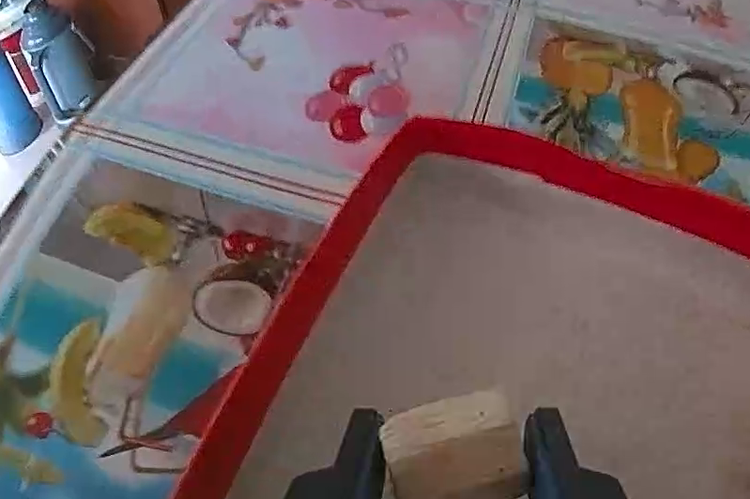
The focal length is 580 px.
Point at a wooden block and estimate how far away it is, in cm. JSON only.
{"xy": [457, 450], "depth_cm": 10.0}
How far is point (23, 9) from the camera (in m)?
1.011
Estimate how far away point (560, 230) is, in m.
0.178
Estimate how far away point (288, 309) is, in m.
0.136
